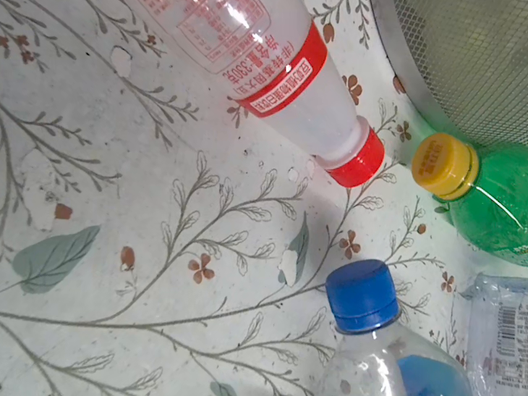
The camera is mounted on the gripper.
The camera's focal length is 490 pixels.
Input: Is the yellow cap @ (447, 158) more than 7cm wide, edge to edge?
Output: no
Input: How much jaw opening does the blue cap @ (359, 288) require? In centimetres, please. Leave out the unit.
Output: 2.9
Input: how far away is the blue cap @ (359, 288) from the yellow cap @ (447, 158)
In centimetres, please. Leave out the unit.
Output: 8.4
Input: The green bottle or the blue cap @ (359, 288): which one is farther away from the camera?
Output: green bottle
